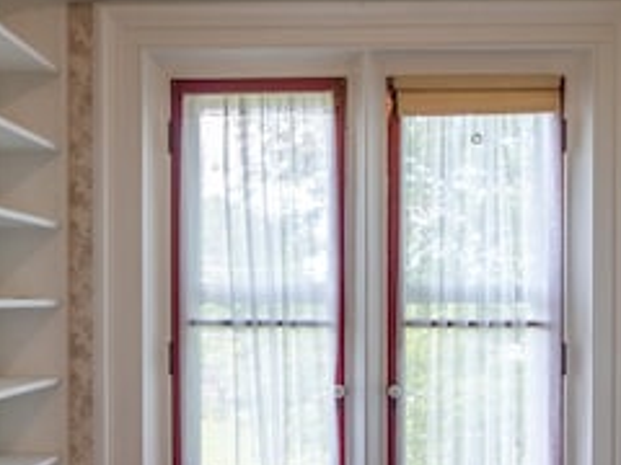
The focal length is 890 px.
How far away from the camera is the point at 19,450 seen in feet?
10.1

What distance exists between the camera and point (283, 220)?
3.27 m

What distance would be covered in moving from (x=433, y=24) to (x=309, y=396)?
4.55ft

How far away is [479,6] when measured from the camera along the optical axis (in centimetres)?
322

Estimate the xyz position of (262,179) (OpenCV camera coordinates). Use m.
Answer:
(-0.18, -0.19, 3.30)

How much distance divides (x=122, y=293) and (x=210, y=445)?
2.12 ft

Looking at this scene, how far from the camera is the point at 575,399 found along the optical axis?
3.18 metres

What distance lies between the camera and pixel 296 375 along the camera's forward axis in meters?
3.22

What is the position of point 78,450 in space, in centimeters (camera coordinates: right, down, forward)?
(-83, 78, 310)

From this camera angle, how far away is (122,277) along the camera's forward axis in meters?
3.17

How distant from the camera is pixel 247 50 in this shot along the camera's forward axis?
3249 mm

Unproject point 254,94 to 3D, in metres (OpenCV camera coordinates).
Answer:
(-0.21, -0.50, 3.35)

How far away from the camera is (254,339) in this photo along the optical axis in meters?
3.24

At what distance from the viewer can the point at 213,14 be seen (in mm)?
3231

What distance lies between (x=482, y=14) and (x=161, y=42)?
1129 mm

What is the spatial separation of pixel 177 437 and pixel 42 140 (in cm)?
116

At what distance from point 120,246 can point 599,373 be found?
1.74 metres

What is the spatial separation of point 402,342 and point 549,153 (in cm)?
86
